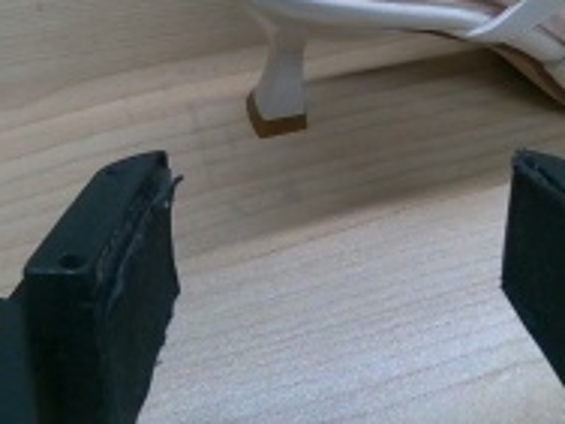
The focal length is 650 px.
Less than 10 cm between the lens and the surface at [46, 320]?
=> yes
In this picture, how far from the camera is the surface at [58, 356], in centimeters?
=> Approximately 7.1 cm.
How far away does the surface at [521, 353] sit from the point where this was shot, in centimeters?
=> Approximately 16.4 cm.
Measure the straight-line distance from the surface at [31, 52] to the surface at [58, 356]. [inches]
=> roughly 6.4 in
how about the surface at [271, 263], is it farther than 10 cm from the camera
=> yes
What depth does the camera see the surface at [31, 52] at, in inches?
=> 8.2 in.
